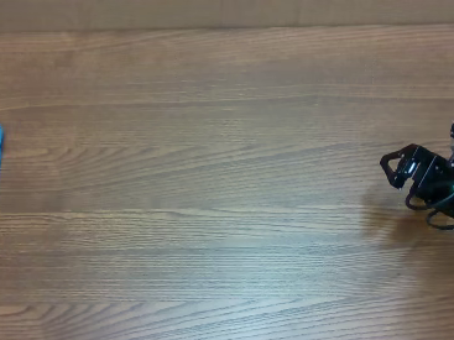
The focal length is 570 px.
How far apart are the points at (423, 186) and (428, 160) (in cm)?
3.7
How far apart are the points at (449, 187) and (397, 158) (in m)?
0.10
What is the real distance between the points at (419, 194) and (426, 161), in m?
0.05
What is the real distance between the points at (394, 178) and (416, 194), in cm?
3.9
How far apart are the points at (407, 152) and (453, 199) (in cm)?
9.3
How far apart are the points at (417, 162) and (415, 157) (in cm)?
1.0
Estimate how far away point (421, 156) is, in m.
0.82
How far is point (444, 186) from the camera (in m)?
0.79
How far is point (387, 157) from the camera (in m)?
0.87
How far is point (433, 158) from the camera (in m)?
0.80
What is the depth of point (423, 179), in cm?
80.4
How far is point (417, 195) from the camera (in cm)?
80.9
